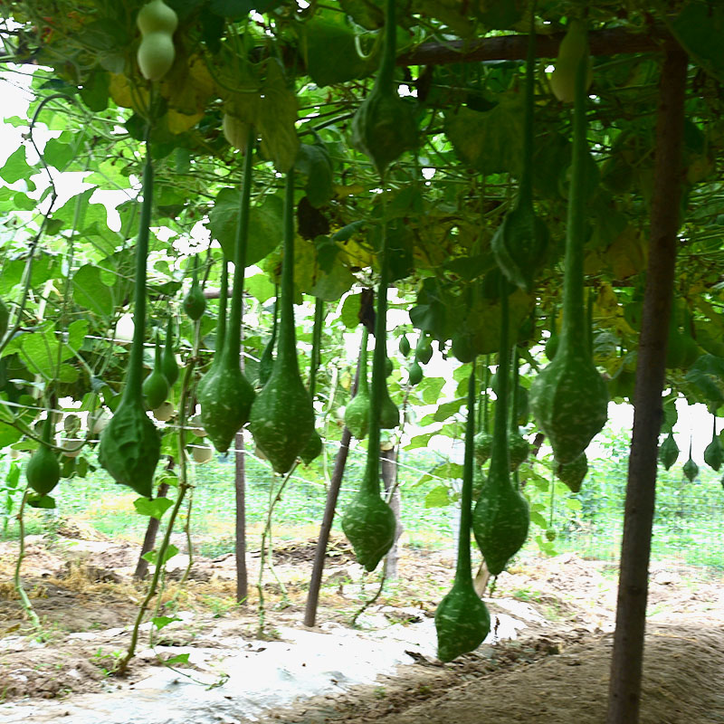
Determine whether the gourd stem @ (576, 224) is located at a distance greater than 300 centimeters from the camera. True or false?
false
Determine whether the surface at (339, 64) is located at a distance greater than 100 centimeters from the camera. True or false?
true
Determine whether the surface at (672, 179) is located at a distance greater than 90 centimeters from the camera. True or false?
true
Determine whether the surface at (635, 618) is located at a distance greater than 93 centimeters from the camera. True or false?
true
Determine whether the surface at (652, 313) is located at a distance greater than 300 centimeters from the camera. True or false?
false
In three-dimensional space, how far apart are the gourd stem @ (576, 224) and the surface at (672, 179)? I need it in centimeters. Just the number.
50.3
